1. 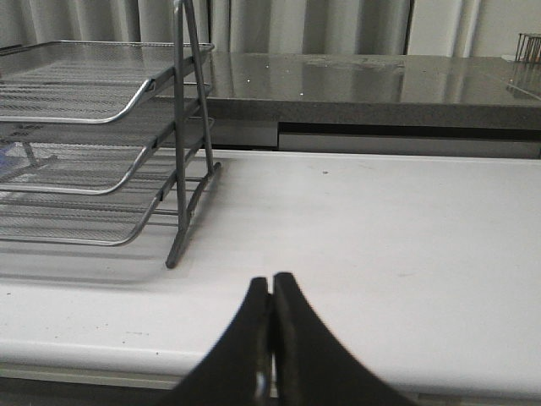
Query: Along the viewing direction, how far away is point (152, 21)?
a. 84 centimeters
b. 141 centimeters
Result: b
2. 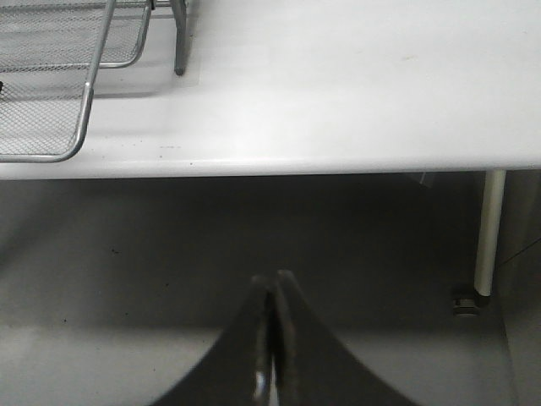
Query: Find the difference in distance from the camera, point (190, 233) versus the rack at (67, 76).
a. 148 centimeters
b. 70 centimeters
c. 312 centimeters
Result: b
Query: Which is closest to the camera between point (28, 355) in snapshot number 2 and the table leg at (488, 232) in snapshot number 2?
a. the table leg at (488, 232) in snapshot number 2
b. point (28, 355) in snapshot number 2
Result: a
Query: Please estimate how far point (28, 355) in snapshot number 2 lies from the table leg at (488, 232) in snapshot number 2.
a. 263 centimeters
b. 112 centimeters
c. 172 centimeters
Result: b
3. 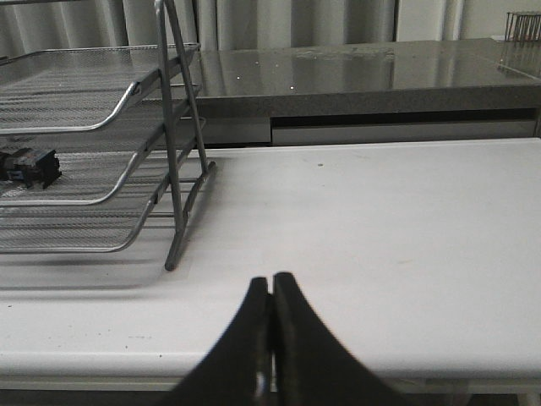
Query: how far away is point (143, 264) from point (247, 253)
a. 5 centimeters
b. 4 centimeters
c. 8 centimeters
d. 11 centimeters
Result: d
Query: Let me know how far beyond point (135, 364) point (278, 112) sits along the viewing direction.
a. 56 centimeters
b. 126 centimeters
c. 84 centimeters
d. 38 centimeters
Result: d
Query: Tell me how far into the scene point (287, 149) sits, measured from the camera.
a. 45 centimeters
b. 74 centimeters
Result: b
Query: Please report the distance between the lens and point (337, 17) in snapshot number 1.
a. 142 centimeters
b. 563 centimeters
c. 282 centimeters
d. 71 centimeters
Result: a
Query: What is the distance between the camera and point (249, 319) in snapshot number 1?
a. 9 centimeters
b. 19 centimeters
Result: a
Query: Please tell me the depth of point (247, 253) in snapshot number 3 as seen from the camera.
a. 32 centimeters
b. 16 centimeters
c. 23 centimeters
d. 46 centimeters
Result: d
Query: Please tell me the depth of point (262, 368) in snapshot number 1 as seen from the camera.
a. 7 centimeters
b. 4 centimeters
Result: a
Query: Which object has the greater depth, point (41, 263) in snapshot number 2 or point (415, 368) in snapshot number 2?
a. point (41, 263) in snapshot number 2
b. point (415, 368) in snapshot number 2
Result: a
